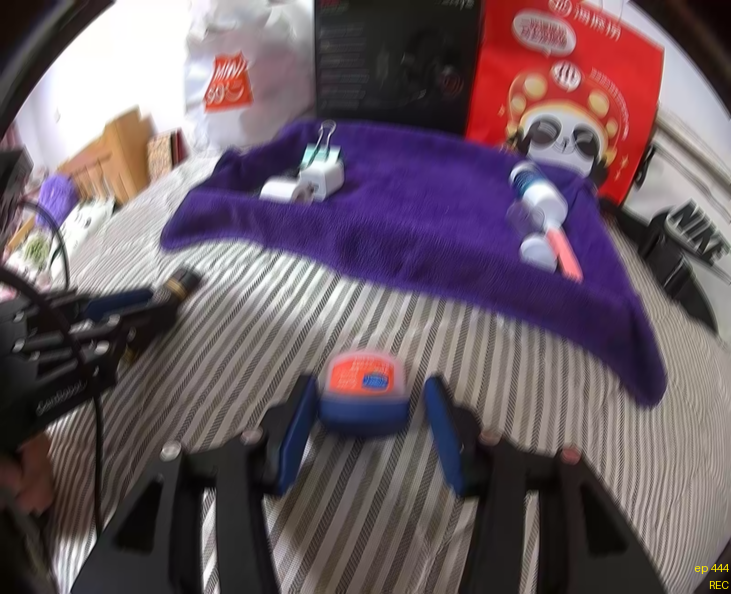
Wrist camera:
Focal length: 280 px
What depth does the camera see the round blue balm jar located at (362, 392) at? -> About 104 mm from the camera.
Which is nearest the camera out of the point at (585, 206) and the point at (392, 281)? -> The closer one is the point at (392, 281).
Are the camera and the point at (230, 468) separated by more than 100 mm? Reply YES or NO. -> NO.
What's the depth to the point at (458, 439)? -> 76 mm.
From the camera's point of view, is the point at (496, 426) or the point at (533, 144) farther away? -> It would be the point at (533, 144).
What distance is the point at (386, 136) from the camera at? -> 280 mm, roughly.
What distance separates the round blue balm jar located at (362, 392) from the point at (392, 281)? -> The distance is about 74 mm.
